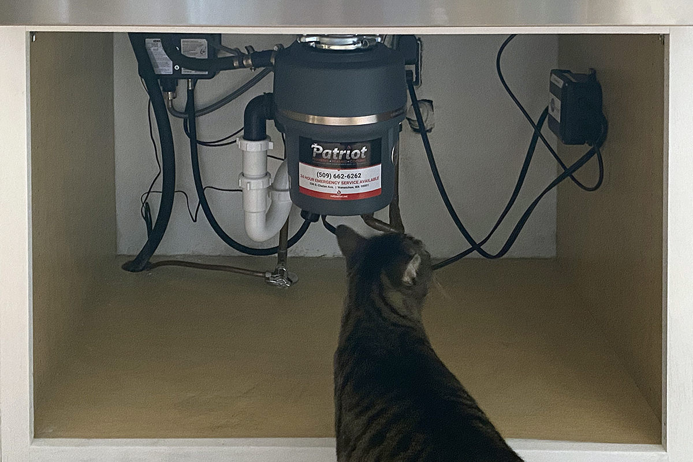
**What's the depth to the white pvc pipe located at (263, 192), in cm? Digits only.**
211.5

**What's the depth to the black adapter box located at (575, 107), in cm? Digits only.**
209.1

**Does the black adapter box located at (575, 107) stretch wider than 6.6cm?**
yes

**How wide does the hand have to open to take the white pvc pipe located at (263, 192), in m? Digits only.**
0.073

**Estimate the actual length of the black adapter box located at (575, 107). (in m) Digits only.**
0.116

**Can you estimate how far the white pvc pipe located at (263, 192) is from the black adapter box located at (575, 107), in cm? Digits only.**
50.8

